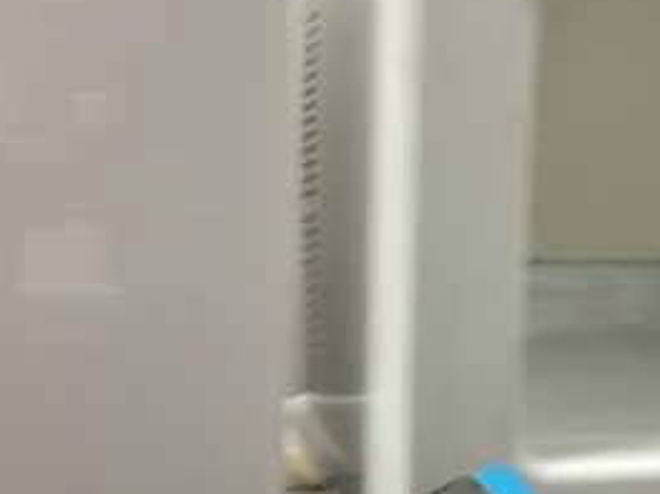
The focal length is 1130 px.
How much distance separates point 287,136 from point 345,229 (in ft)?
0.12

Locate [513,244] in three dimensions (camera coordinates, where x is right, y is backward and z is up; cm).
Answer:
(5.2, -32.1, 0.1)

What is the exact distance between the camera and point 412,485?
1.070 feet

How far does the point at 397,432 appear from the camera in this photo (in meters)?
0.33

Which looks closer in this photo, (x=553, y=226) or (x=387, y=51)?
(x=387, y=51)

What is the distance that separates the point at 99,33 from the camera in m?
0.34

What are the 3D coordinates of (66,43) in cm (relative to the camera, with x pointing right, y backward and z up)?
(-7.5, -33.4, 5.8)

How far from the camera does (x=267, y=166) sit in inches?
13.64

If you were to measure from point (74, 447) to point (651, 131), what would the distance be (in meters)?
0.37

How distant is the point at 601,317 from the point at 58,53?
36.7cm

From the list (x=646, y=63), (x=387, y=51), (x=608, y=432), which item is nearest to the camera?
(x=387, y=51)

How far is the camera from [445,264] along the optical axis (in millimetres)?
319

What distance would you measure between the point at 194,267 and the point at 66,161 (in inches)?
1.90

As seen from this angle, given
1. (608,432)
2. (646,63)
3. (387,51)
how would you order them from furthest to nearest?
(646,63)
(608,432)
(387,51)

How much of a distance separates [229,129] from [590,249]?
31.0 cm

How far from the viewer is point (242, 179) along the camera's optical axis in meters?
0.35

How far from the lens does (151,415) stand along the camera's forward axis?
351 mm

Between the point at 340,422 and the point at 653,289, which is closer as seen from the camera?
the point at 340,422

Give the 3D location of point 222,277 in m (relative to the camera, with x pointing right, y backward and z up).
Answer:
(-0.033, -0.349, -0.009)

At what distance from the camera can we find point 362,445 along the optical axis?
1.161ft

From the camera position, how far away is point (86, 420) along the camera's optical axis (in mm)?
348

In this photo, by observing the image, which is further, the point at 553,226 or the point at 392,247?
the point at 553,226

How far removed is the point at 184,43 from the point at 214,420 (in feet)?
0.38
